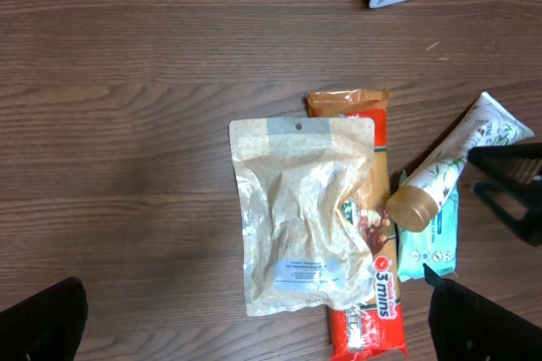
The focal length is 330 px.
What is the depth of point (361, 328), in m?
0.378
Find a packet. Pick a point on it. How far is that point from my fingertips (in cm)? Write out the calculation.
Where the fingertips would meet: pixel (250, 297), depth ≈ 9.5 cm
Packet: pixel (302, 156), depth ≈ 35.5 cm
Ahead = object depth - fingertip depth = 35.5 - 9.5 = 26.0 cm
Right of the fingertips ≈ 5.4 cm
Down from the fingertips ≈ -6.1 cm
Total distance = sqrt(ahead^2 + right^2 + down^2) = sqrt(26.0^2 + 5.4^2 + (-6.1)^2) = 27.2 cm
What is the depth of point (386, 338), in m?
0.379
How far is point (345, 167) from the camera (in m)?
0.339
